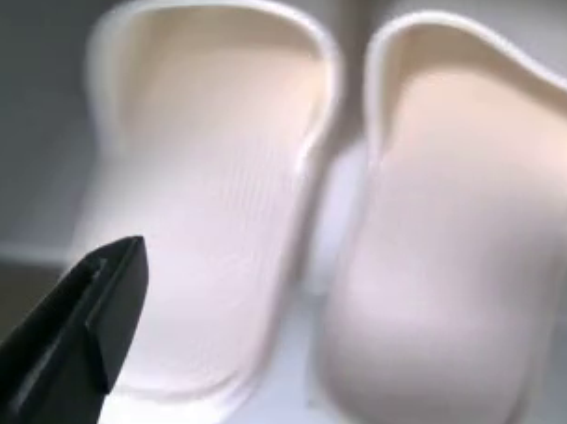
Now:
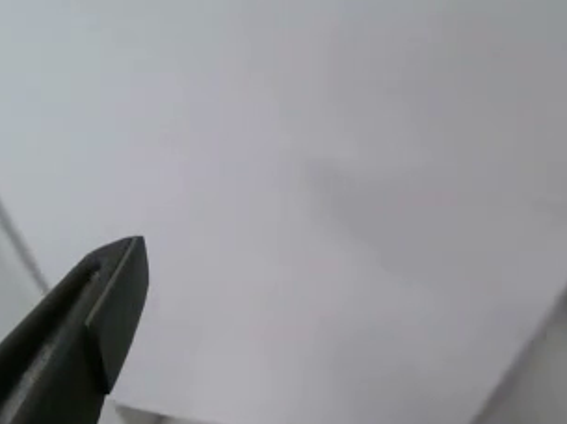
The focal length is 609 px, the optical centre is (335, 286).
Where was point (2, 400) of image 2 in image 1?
on the gripper
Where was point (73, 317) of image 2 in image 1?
on the gripper
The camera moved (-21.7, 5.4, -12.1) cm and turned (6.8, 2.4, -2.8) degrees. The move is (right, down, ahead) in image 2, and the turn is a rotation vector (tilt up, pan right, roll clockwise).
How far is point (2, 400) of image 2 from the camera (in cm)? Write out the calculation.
In image 1: it moves with the camera, so can't triangulate
Depth by eye ≈ 8.2 cm
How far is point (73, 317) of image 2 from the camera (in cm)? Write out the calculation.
In image 1: it moves with the camera, so can't triangulate
Depth by eye ≈ 9.6 cm
